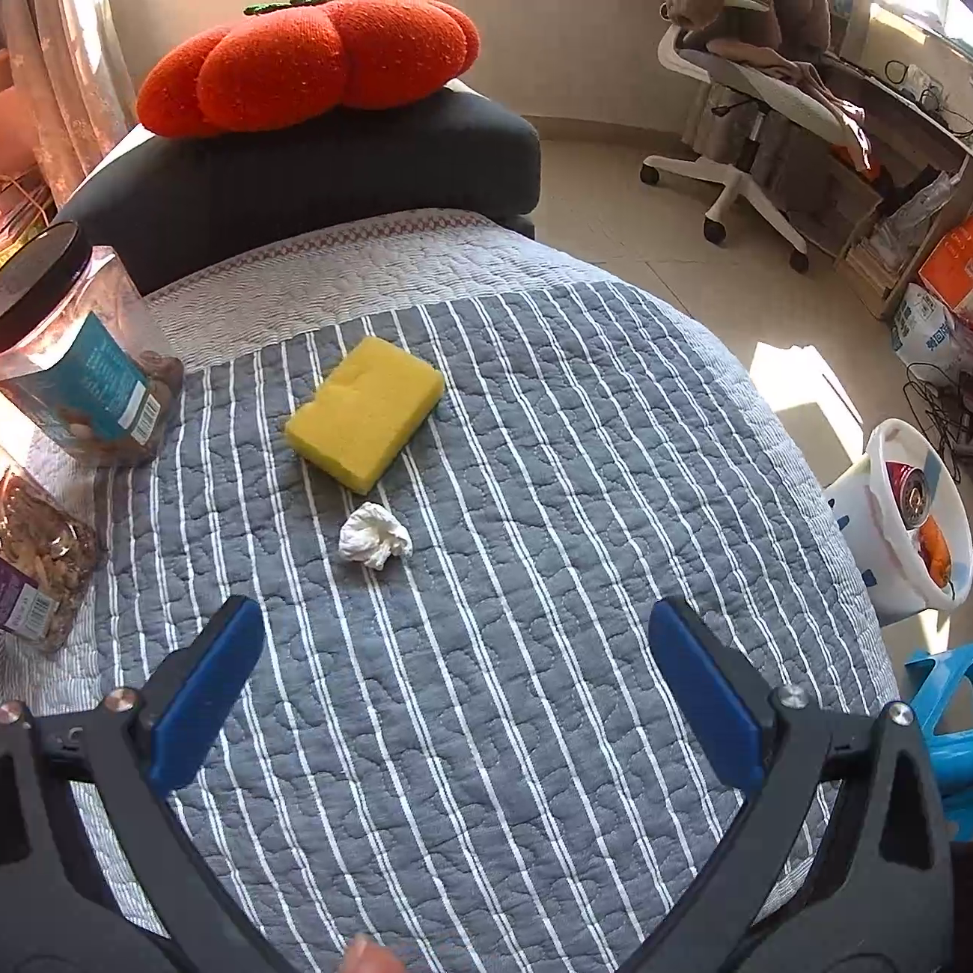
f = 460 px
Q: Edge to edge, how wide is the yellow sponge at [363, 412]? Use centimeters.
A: Maybe 8.3 centimetres.
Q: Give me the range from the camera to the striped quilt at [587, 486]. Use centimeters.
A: Depth: 25.9 centimetres.
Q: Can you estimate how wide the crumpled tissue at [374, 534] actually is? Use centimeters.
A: I'd put it at 3.2 centimetres.
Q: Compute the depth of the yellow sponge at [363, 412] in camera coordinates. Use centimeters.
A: 24.4 centimetres, roughly.
